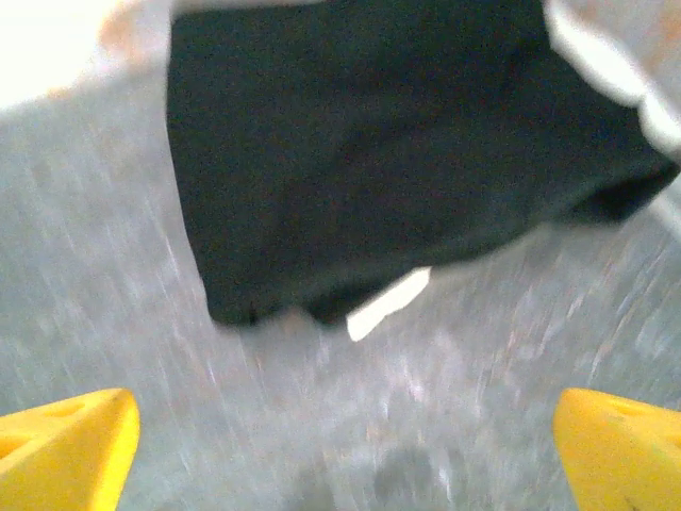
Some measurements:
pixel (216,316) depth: 210 millimetres
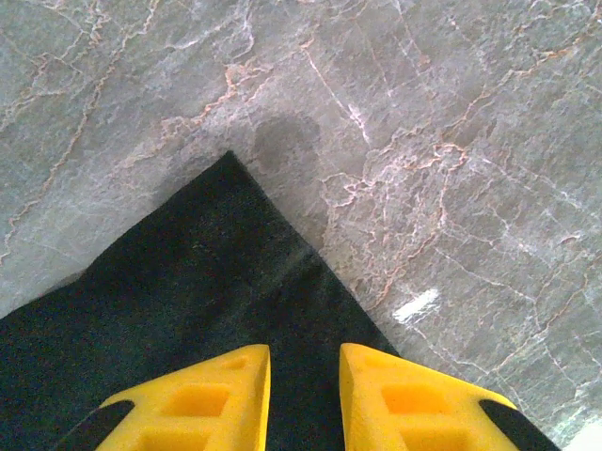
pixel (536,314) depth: 128 millimetres
